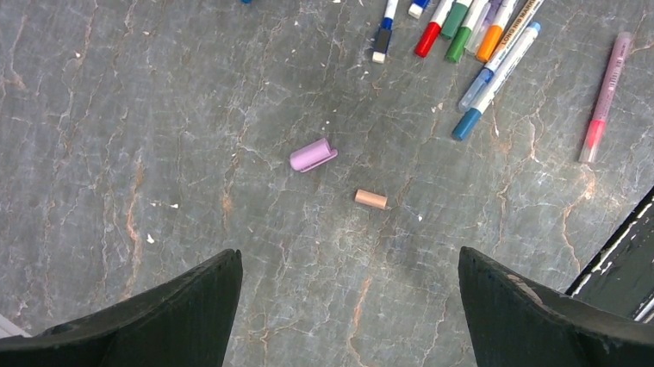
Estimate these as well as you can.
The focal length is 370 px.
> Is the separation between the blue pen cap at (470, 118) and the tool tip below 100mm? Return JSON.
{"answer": false}
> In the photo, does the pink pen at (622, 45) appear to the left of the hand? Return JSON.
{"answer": false}
